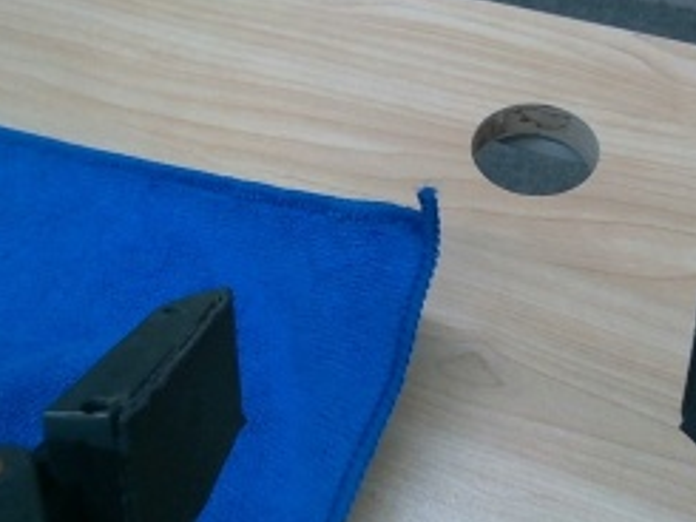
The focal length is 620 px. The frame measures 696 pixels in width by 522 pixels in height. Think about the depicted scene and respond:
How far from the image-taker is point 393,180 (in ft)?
0.792

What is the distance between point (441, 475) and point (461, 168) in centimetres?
11.9

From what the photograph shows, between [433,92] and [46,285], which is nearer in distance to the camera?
[46,285]

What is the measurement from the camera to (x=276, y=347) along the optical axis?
0.205m

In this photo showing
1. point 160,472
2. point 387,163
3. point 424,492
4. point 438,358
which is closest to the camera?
point 160,472

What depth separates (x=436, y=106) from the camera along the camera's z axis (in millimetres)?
261

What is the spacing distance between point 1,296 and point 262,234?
0.095m

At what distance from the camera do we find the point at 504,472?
17.3 centimetres

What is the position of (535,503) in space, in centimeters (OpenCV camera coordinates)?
(5.3, 6.9, 16.7)

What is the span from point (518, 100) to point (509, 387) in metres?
0.129

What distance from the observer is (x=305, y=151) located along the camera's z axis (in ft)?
0.841

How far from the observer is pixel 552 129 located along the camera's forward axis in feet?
0.808

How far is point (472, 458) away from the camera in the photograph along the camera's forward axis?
6.96 inches

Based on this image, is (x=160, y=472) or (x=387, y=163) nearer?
(x=160, y=472)

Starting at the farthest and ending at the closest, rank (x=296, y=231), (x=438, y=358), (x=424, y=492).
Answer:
(x=296, y=231)
(x=438, y=358)
(x=424, y=492)

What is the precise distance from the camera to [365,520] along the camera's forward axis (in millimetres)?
172

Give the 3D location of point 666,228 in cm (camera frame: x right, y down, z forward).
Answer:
(11.4, -1.2, 21.1)

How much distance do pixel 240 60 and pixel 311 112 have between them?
52 mm

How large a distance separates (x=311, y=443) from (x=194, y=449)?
0.354 ft

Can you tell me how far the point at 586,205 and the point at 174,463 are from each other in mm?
187

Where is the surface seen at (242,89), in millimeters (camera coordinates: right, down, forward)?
(-46, -76, 283)

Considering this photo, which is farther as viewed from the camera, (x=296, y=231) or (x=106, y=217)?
(x=106, y=217)

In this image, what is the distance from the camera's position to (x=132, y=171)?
0.257 meters
